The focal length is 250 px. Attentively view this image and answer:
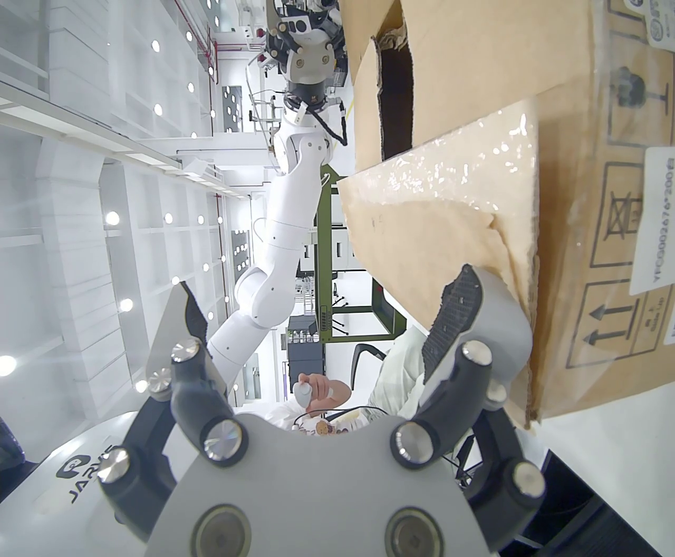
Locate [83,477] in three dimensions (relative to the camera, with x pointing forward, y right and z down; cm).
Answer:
(23.4, -26.2, 22.6)

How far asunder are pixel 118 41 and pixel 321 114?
5486mm

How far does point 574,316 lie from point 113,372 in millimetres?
5708

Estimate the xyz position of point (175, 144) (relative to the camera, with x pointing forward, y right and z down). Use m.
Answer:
(4.860, -3.049, -2.415)

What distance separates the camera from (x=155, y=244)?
16.010 ft

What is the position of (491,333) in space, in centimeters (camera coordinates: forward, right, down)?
(7.3, 4.9, 2.0)

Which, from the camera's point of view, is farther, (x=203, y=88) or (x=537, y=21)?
(x=203, y=88)

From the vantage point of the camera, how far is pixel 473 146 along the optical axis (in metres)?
0.093

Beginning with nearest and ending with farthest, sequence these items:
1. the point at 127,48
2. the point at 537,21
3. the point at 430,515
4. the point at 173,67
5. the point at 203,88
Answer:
the point at 430,515
the point at 537,21
the point at 127,48
the point at 173,67
the point at 203,88

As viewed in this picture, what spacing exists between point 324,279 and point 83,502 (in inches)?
32.02

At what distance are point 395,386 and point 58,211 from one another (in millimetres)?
4904

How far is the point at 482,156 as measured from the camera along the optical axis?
8.9 centimetres

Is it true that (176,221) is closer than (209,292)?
Yes

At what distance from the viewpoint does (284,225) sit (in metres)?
0.476

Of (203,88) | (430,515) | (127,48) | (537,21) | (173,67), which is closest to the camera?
(430,515)

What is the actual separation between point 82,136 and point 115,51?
1.437 m

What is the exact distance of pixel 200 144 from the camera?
515.5cm

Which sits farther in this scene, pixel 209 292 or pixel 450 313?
pixel 209 292

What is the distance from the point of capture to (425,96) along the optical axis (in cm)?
12.8

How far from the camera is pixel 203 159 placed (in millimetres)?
5271

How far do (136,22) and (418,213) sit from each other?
6.309 m

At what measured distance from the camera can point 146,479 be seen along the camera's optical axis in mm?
56

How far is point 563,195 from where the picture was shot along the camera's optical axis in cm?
7.1
